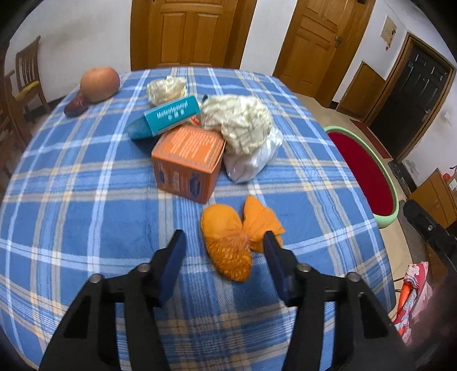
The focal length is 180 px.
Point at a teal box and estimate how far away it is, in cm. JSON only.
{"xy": [157, 120], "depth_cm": 11.8}
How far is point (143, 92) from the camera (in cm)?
25.0
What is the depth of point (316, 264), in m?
0.14
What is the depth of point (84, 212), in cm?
12.3
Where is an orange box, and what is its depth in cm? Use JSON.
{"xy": [186, 156], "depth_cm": 12.2}
